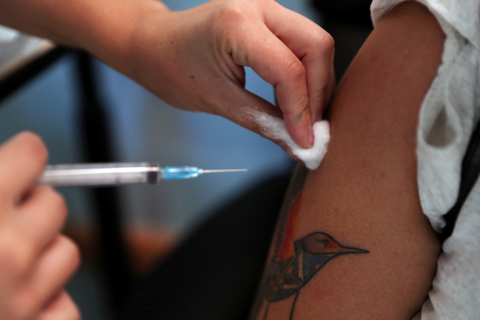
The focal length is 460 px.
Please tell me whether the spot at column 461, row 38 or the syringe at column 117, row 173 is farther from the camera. syringe at column 117, row 173
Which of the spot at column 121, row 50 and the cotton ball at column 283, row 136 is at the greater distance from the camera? spot at column 121, row 50
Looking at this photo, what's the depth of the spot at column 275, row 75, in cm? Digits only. 17.3
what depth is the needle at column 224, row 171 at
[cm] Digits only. 22.4
